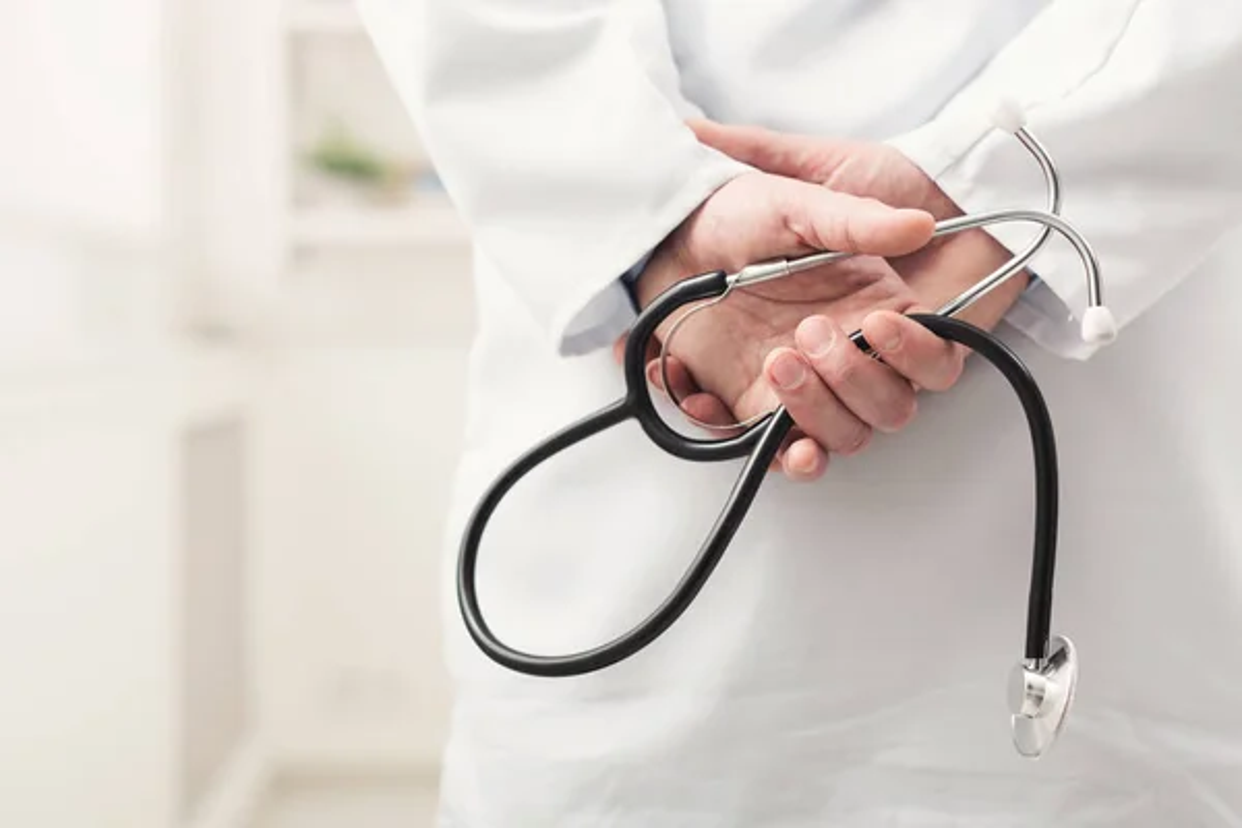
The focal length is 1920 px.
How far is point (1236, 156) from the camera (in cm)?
81.4
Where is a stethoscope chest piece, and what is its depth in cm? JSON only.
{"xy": [1044, 698], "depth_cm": 73.0}
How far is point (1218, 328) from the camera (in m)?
0.88
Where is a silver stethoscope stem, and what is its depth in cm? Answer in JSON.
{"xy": [969, 224], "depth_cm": 76.3}
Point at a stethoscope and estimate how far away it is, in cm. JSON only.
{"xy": [769, 433], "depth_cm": 77.7}
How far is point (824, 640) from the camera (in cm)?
87.6
